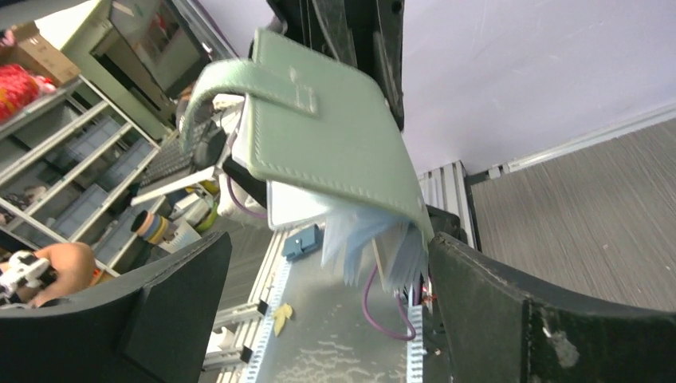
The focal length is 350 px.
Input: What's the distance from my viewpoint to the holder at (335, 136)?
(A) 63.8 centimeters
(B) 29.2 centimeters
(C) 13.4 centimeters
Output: C
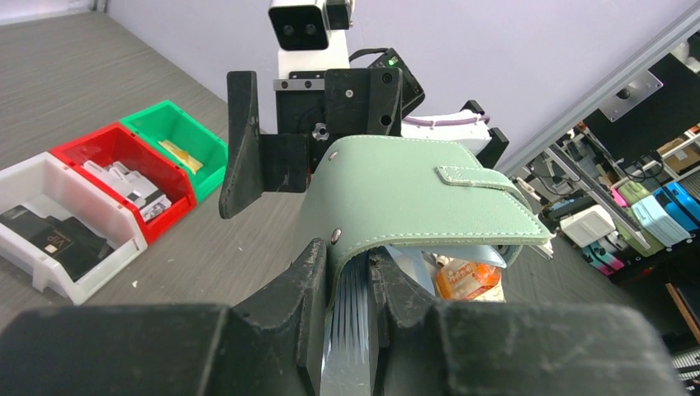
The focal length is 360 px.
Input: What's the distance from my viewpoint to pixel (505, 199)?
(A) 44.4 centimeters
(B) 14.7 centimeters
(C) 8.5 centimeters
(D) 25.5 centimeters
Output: B
